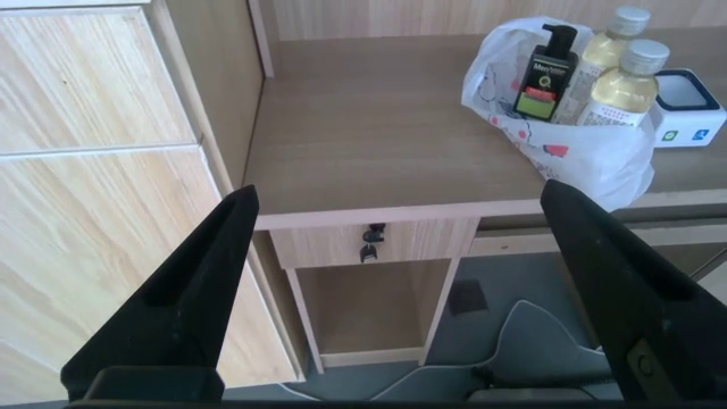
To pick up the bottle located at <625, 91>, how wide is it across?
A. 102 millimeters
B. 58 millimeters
B
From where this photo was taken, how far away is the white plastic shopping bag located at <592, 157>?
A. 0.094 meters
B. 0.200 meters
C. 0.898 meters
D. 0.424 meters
D
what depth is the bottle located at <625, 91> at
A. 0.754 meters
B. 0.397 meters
B
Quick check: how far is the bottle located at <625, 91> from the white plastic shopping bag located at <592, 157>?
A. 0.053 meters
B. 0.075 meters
B
